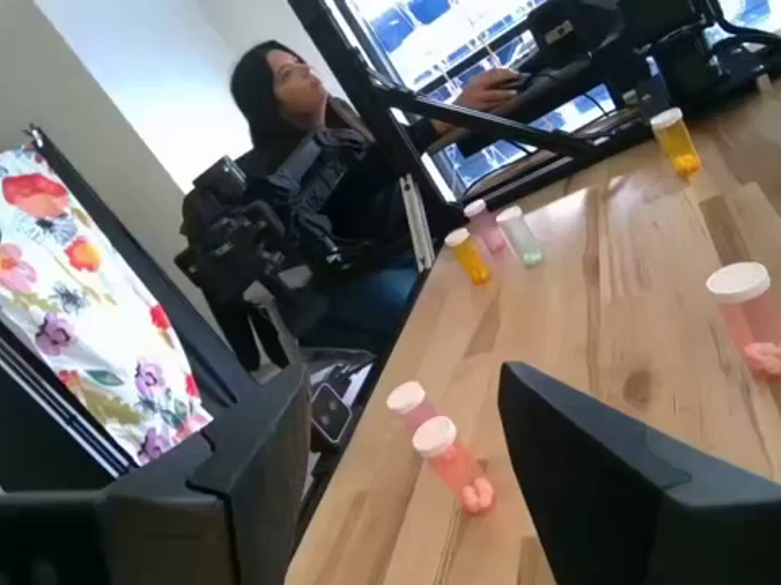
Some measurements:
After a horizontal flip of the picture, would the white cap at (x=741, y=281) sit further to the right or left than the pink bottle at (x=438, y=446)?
left
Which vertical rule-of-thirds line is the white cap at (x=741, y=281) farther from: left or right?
left
